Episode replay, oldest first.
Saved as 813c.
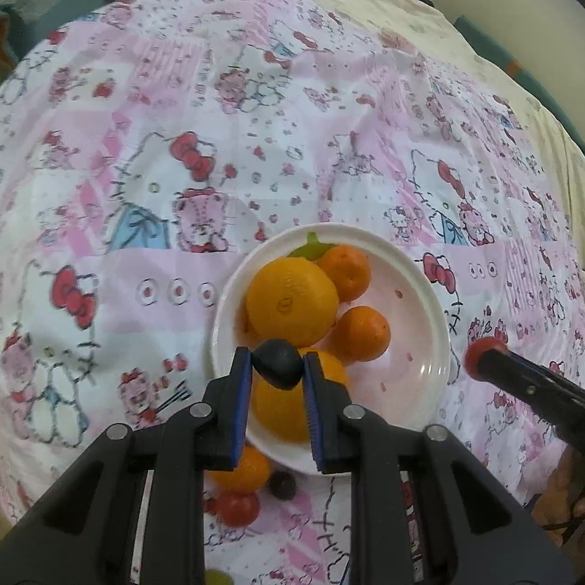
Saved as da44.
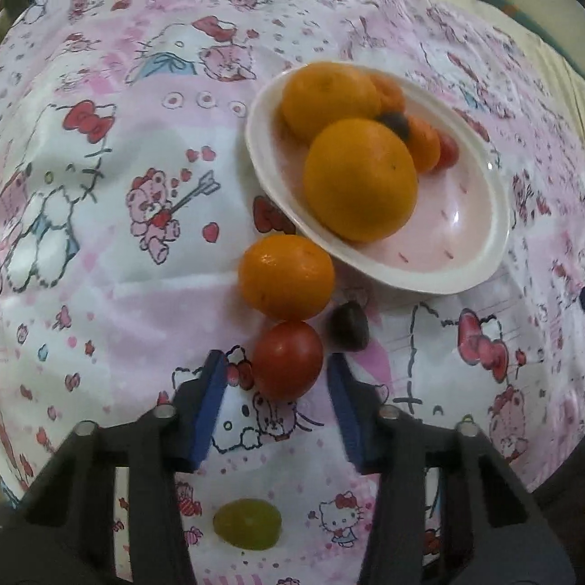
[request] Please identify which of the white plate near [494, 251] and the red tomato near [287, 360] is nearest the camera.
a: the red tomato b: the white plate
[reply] a
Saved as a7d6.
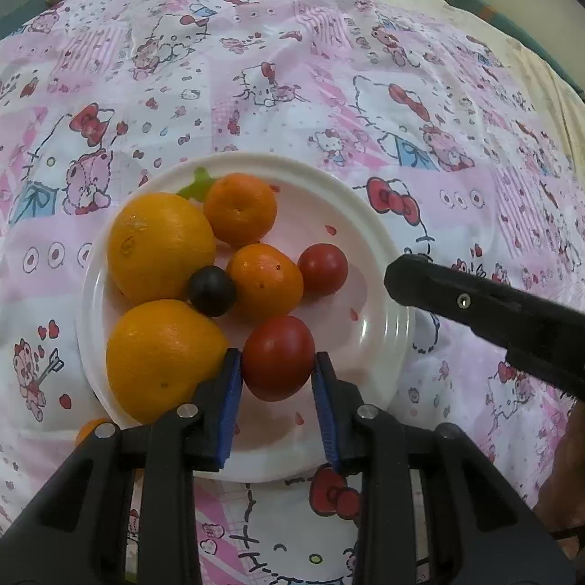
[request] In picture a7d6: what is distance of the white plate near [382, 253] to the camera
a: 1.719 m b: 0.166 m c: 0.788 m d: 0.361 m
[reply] b
